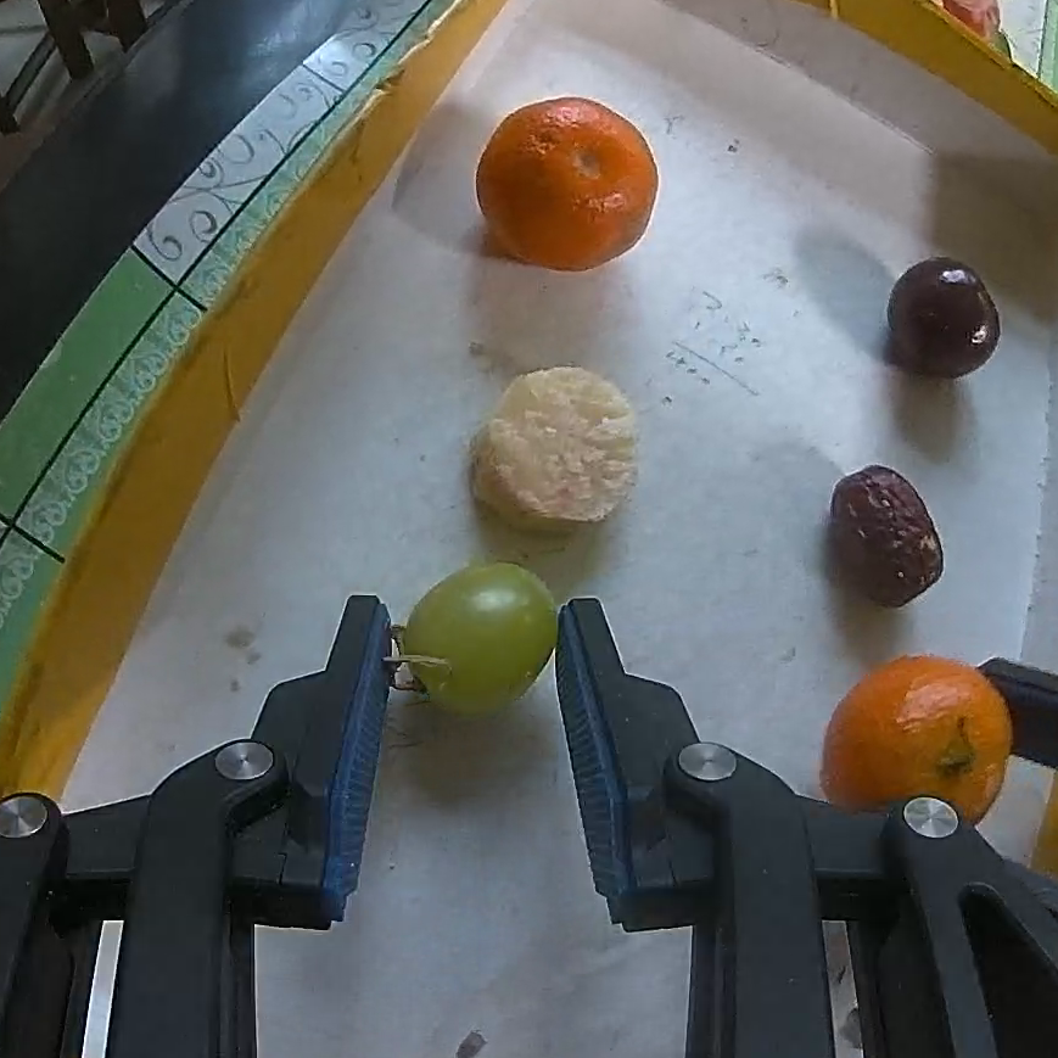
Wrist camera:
If the green grape @ (481, 630) were pushed sideways until it fit snugly against the dark glossy round plum-like fruit @ (941, 322), which way would it travel in the photo, right or left?
Right.
If you convert top-origin pixel y to y-up coordinates using y' = height - y, which has the larger y', the dark glossy round plum-like fruit @ (941, 322) or the green grape @ (481, 630)?
The dark glossy round plum-like fruit.
Passing an item from the spot of the green grape @ (481, 630) to the spot of the dark glossy round plum-like fruit @ (941, 322), which image direction does it move: left or right?
Right.
